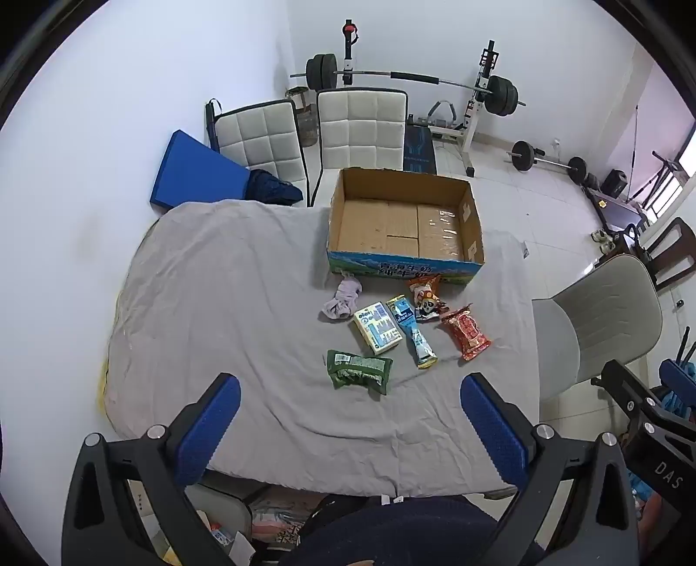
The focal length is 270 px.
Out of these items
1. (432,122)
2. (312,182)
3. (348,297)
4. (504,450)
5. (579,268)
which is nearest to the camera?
(504,450)

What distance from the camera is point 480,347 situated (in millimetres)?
523

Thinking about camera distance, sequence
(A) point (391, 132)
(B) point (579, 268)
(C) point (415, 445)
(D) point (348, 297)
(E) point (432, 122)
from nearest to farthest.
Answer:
(C) point (415, 445), (D) point (348, 297), (A) point (391, 132), (B) point (579, 268), (E) point (432, 122)

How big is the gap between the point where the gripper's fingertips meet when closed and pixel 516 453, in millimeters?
88

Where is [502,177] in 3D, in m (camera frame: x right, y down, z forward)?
(1.262, -0.966, 1.819)

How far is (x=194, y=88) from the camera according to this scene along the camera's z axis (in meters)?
0.681

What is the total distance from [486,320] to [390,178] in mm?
403

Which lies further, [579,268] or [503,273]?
[579,268]

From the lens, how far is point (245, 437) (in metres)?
0.457

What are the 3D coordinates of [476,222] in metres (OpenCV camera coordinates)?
(0.296, -0.167, 0.565)

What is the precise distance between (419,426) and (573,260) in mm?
1916

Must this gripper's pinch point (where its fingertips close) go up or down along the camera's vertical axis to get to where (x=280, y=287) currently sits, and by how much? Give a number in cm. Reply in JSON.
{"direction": "up", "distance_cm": 4.8}

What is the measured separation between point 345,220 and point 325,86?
4.541ft

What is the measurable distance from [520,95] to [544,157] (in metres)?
0.787

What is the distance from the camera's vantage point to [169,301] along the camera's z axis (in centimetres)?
57.4

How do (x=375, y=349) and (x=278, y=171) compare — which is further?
(x=278, y=171)

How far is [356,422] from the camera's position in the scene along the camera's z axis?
0.477 metres

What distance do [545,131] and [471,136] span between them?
901mm

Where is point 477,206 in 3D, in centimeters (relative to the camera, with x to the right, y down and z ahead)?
(89.4, -61.0, 166.3)

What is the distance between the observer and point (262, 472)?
42.9 centimetres

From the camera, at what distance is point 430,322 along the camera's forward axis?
1.845ft

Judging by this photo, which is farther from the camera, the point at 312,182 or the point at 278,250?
the point at 312,182

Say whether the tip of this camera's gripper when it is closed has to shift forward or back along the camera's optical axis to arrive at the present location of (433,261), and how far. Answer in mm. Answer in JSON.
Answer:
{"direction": "forward", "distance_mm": 373}

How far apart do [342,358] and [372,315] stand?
0.346 feet

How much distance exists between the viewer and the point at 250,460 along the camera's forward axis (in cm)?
43.8

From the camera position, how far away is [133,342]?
1.730 feet

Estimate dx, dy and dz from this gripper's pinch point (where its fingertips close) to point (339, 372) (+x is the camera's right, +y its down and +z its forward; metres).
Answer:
(-0.022, 0.121, 0.379)
